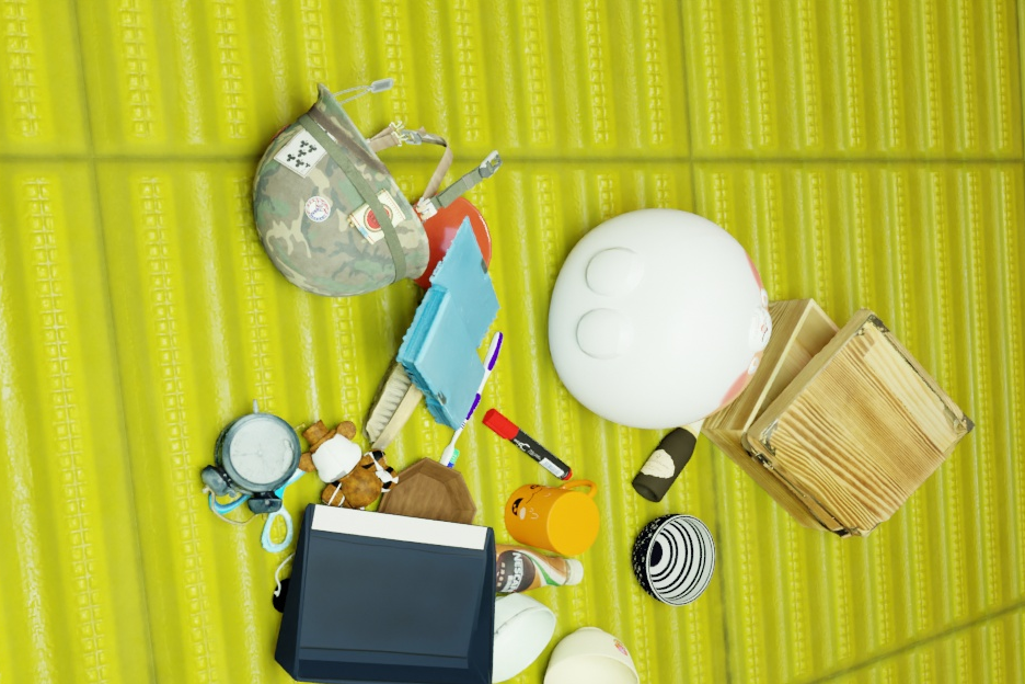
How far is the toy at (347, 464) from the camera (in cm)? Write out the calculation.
Edges: (300, 469), (394, 470)
Real size parallel to the image plane ≈ 10.3 cm
Size in pixels = √((394 − 300)² + (470 − 469)²) = 94 px
Focal length ≈ 1000 px
Depth = focal length × real size ÷ size in pixels = 1000 × 10.3 ÷ 94 = 109.6 cm
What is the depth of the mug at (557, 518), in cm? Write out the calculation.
Edges: (504, 518), (599, 518)
Real size parallel to the image plane ≈ 11.8 cm
Size in pixels = 599 − 504 = 95 px
Depth = focal length × real size ÷ size in pixels = 1000 × 11.8 ÷ 95 = 124.2 cm
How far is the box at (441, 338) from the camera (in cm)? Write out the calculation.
Edges: (468, 221), (453, 429)
Real size parallel to the image plane ≈ 23.1 cm
Size in pixels = √((468 − 453)² + (429 − 221)²) = 209 px
Depth = focal length × real size ÷ size in pixels = 1000 × 23.1 ÷ 209 = 110.5 cm
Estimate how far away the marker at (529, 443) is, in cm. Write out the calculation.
Edges: (485, 414), (570, 478)
Real size parallel to the image plane ≈ 13.5 cm
Size in pixels = √((570 − 485)² + (478 − 414)²) = 106 px
Depth = focal length × real size ÷ size in pixels = 1000 × 13.5 ÷ 106 = 127.4 cm
